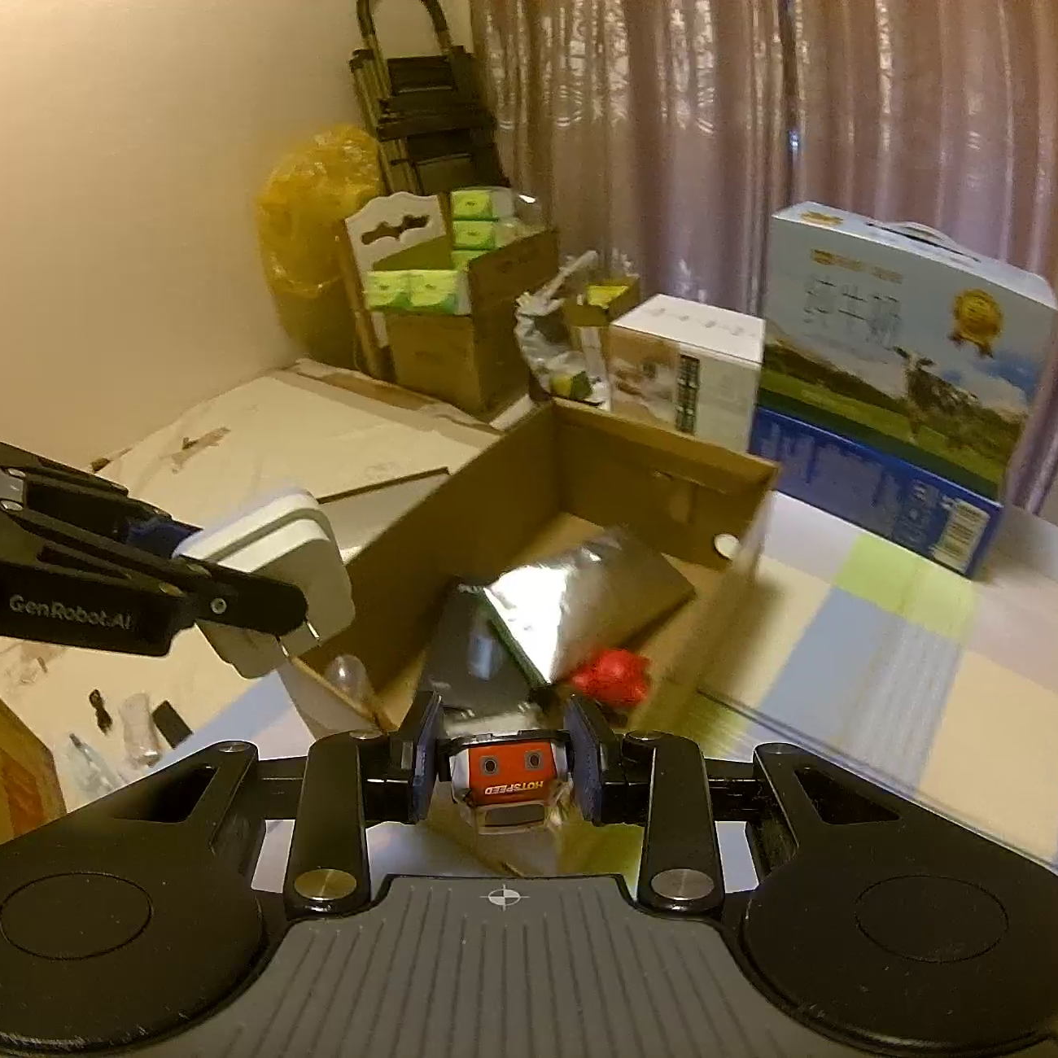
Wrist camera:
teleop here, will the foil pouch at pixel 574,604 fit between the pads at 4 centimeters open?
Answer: No
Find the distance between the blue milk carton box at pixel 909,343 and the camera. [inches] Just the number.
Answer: 16.4
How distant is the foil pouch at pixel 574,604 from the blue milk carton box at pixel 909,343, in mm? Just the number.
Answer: 373
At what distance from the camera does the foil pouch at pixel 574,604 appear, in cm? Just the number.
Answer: 43.1
